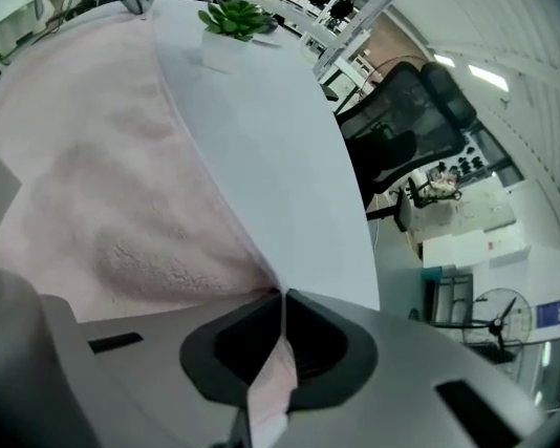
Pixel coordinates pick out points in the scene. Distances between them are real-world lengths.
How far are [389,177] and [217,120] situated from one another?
2.819 feet

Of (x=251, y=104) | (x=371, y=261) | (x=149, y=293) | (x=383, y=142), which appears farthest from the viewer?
(x=383, y=142)

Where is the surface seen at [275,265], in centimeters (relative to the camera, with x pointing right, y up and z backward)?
(-0.3, -3.1, -11.3)

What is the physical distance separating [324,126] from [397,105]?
74.7 centimetres

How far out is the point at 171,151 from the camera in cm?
10.9

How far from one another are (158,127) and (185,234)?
101 mm

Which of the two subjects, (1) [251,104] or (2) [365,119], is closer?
(1) [251,104]

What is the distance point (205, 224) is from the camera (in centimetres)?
11.3

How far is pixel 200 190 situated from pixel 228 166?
2.9 cm

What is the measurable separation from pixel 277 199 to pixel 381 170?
83.4 cm

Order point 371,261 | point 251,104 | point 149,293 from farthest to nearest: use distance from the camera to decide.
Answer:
point 371,261
point 251,104
point 149,293

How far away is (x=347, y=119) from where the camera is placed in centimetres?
68.9

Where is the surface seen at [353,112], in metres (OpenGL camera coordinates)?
(0.380, 0.566, -0.656)

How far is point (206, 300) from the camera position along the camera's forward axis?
0.347 feet

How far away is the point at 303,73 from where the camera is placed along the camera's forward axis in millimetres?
219

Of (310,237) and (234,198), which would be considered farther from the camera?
(310,237)

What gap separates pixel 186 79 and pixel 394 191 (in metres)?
3.262

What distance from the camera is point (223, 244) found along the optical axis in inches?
4.50

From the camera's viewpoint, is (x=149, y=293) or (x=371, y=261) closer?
(x=149, y=293)

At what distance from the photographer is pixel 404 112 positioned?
533 mm

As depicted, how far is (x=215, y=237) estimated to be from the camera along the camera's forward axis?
0.114m

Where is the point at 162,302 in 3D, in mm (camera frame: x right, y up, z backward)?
(-89, -61, -97)

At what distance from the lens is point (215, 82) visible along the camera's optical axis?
0.128 meters
